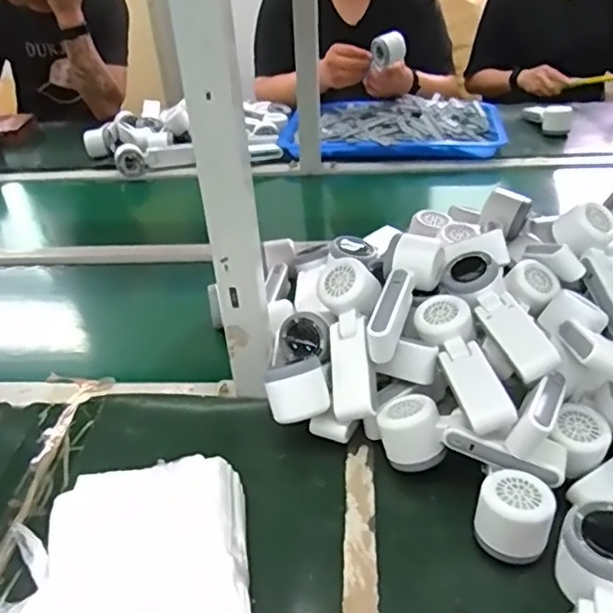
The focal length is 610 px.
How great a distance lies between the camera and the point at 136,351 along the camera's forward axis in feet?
8.343

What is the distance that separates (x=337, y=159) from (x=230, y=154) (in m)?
0.783

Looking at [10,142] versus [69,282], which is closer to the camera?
[10,142]

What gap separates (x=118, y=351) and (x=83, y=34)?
136.6 cm

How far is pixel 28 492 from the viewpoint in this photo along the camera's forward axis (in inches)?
23.21

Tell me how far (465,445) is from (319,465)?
0.477ft

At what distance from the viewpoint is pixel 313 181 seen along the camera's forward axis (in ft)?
4.164

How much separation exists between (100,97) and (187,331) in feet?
3.788

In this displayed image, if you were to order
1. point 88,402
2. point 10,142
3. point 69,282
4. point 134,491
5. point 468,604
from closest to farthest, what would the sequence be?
1. point 468,604
2. point 134,491
3. point 88,402
4. point 10,142
5. point 69,282

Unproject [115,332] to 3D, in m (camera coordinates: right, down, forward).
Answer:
(-0.789, 0.106, 2.509)

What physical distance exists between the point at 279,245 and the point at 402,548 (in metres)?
0.480

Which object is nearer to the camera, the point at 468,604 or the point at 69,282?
the point at 468,604

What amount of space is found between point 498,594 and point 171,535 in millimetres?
267

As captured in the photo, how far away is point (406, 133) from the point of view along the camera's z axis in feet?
4.148

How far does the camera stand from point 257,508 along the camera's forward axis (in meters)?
0.553

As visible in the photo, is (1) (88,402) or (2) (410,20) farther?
(2) (410,20)

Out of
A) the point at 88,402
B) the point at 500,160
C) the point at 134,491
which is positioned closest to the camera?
the point at 134,491

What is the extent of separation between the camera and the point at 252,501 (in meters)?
0.557

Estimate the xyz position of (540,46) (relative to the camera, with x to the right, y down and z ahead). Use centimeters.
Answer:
(65.4, -72.7, 169.9)

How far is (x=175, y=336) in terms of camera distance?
2528 mm

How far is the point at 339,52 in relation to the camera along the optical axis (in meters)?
1.342

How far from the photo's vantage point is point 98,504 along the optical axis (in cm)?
52.4

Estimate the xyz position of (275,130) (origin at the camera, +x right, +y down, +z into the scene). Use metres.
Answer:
(-0.068, -0.386, 1.329)
